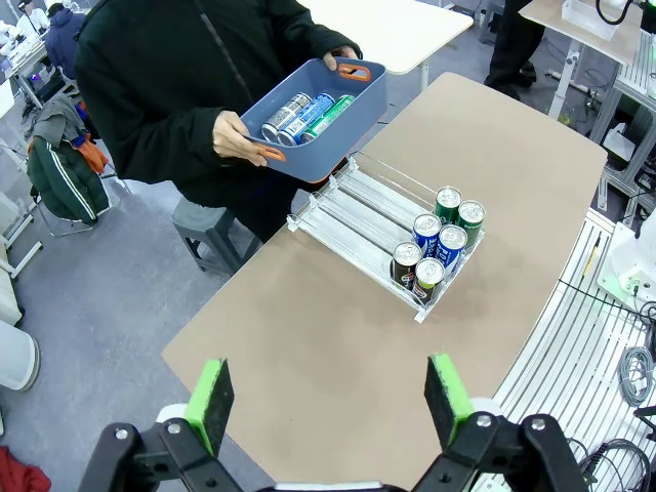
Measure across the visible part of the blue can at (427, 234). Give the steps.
Actual size ≈ 4.8 cm
Edges: (413, 232), (438, 237)
Apparent size = √((438 − 413)² + (237 − 232)²) = 25 px
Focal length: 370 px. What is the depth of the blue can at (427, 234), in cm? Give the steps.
Distance = focal length × actual size ÷ apparent size = 370 × 4.8 ÷ 25 = 71.0 cm
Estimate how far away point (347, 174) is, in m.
0.917
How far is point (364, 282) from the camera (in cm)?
77.5
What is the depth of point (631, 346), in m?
0.711
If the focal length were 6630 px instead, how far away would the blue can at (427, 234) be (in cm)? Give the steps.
Distance = focal length × actual size ÷ apparent size = 6630 × 4.8 ÷ 25 = 1273.0 cm
